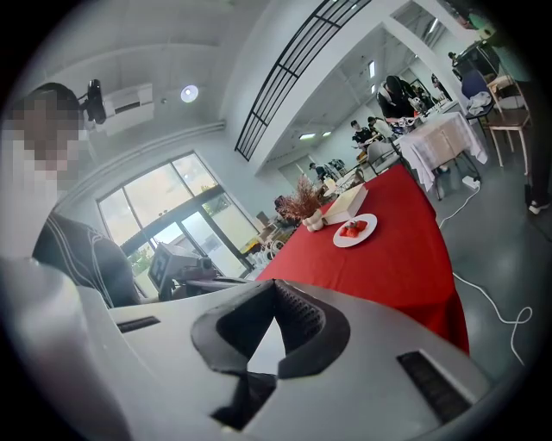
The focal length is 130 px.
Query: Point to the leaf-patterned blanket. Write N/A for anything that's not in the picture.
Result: N/A
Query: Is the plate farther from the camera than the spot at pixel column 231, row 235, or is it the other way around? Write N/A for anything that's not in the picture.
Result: the spot at pixel column 231, row 235
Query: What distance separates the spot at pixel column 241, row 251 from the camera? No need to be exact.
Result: approximately 3.5 m
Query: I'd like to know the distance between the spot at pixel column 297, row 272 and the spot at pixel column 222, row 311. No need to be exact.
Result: approximately 0.4 m
